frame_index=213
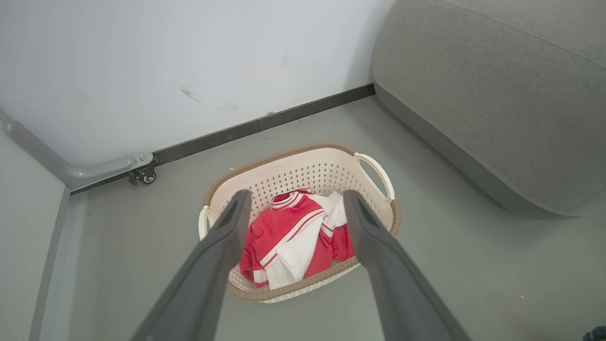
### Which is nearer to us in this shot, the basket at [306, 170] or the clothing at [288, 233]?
The clothing

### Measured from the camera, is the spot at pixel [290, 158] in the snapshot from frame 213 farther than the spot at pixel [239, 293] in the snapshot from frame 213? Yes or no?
Yes

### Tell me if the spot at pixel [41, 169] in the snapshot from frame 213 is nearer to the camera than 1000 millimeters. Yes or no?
Yes

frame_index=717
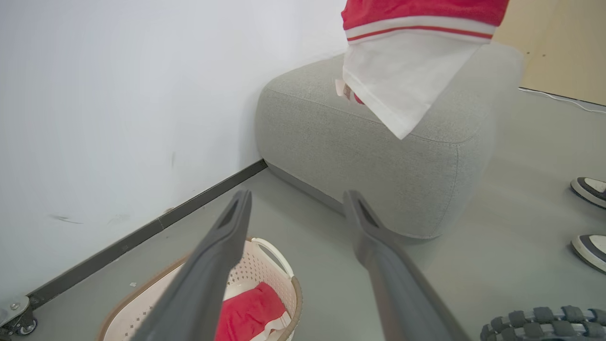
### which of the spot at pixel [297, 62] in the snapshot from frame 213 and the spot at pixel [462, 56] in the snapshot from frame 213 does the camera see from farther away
The spot at pixel [297, 62] in the snapshot from frame 213

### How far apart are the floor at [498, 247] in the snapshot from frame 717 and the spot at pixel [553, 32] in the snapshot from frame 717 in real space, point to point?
Approximately 1729 millimeters

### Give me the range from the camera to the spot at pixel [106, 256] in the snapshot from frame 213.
Approximately 492 millimeters

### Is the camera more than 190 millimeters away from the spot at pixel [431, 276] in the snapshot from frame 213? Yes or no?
Yes

